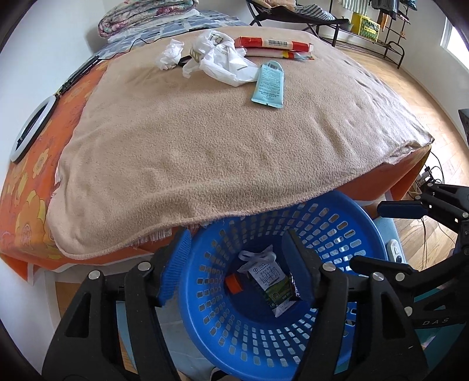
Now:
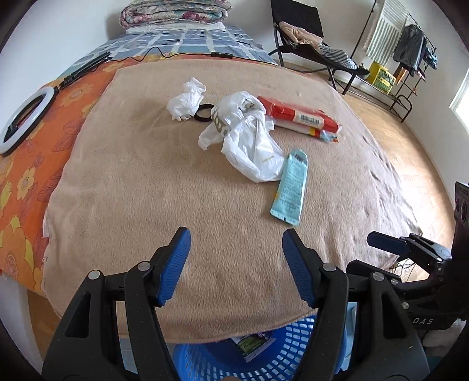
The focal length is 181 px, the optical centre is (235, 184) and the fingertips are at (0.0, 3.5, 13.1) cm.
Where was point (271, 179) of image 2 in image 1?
[248, 81]
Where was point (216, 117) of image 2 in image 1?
[192, 51]
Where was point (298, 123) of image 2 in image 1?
[269, 48]
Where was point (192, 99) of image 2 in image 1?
[173, 51]
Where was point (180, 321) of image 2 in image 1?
[168, 198]
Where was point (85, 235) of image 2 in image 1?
[90, 160]
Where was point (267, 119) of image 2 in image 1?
[238, 48]
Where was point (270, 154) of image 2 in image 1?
[244, 65]
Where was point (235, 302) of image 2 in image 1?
[228, 172]
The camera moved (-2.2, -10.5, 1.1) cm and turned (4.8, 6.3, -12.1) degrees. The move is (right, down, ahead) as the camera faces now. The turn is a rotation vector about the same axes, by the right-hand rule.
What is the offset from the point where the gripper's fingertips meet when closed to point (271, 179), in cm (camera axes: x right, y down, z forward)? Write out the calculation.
Match in image 1: (248, 81)
Lens distortion: too large to triangulate
Estimated depth ≈ 20.7 cm
Right of the camera = (x - centre x) × depth / focal length = (271 - 235) × 20.7 / 181 = 4.1 cm
Down from the camera = (y - centre y) × depth / focal length = (179 - 184) × 20.7 / 181 = -0.6 cm
From the fingertips = (right, down, depth) - fingertips = (4.1, -0.6, 20.7) - (0.0, 3.5, 13.1) = (4.1, -4.1, 7.6) cm
Is that point where the fingertips would close? no
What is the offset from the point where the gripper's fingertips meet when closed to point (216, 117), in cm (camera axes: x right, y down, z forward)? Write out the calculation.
Match in image 1: (192, 51)
Lens distortion: too large to triangulate
Estimated depth ≈ 20.2 cm
Right of the camera ≈ -2.2 cm
Down from the camera ≈ -7.9 cm
From the fingertips = (right, down, depth) - fingertips = (-2.2, -7.9, 20.2) - (0.0, 3.5, 13.1) = (-2.2, -11.4, 7.1) cm
Is that point where the fingertips would close? no
